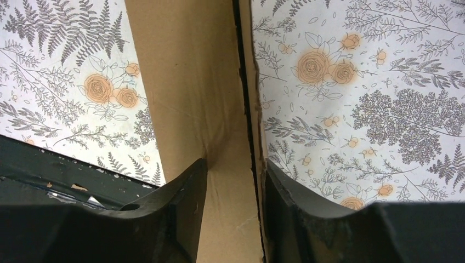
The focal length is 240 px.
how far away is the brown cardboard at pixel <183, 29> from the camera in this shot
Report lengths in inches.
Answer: 5.0 inches, roughly.
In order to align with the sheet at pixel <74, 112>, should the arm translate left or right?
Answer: My answer: left.
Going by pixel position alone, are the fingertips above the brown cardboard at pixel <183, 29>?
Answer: No.
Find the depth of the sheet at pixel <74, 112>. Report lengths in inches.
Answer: Around 13.1 inches.
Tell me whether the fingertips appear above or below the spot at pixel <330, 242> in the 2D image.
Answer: The fingertips appear above the spot at pixel <330, 242> in the 2D image.
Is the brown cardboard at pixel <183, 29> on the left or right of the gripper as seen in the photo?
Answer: I'd say left.
